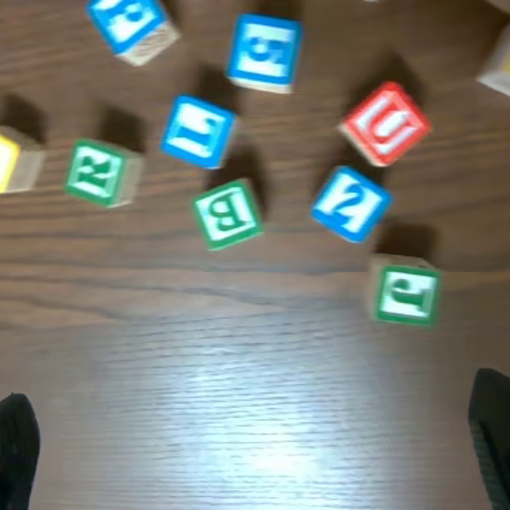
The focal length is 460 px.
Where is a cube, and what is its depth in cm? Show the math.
Position in the image: (386, 126)
Opposite edges: (360, 149), (411, 102)
Apparent size = sqrt((411 - 360)^2 + (149 - 102)^2) = 69 px
Physical size: about 3.2 cm
Depth = focal length * physical size / apparent size = 460 * 3.2 / 69 = 21.3 cm
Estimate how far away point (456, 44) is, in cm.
24.0
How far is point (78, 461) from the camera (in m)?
0.319
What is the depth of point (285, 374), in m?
0.288
